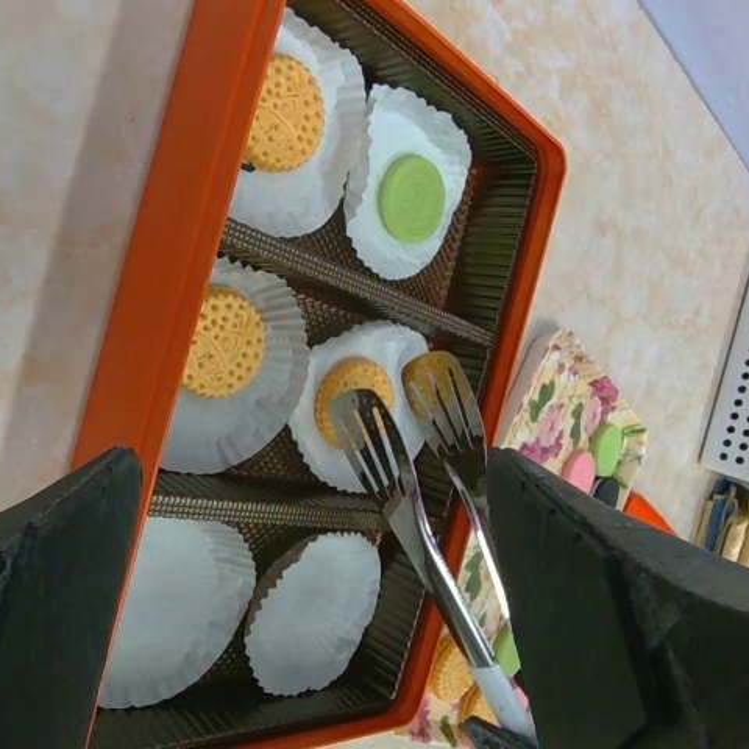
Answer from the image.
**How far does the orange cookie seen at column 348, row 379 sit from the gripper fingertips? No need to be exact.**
About 19 centimetres

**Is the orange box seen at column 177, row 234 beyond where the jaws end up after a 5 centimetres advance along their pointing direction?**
Yes

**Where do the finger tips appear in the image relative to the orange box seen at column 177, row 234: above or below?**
Below

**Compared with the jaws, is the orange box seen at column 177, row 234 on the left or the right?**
Left

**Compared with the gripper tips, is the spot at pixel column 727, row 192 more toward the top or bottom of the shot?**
Top

